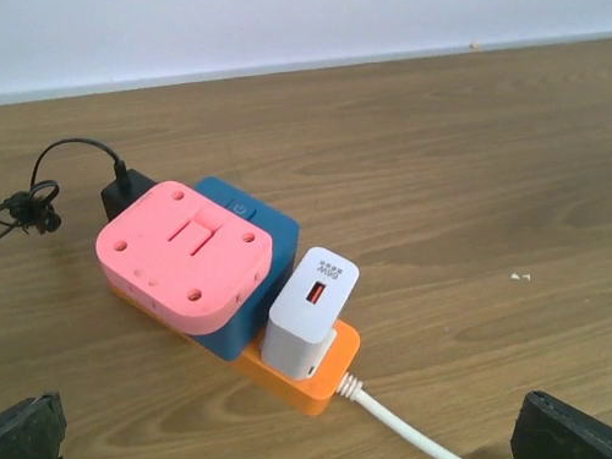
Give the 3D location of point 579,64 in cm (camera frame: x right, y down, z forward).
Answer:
(30.1, -18.2, 55.1)

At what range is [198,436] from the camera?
25.5cm

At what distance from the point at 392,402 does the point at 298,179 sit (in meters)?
0.183

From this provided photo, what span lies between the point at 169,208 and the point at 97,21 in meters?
0.253

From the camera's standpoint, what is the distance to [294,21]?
44.8 cm

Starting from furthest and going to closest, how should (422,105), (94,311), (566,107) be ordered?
(566,107)
(422,105)
(94,311)

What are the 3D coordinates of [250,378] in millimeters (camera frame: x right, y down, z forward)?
(-33, 88, 278)

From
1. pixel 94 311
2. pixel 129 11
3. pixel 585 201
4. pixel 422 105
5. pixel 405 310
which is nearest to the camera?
pixel 94 311

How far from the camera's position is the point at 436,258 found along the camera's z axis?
356 mm

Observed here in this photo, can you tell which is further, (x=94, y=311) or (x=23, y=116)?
(x=23, y=116)

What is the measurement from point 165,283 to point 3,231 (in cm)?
18.9

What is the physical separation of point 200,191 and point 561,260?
283 mm

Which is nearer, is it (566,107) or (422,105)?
(422,105)

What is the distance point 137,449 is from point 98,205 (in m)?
0.174

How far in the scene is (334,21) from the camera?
465 mm

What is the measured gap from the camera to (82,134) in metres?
0.377

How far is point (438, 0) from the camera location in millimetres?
491

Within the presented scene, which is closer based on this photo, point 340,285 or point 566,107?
point 340,285

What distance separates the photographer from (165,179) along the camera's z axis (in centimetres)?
36.2

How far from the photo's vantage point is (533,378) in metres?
0.309

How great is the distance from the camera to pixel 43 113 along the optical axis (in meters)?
0.383

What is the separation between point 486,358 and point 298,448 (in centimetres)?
13.8

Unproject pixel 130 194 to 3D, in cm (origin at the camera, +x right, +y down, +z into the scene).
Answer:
(-9.7, -2.0, 26.1)
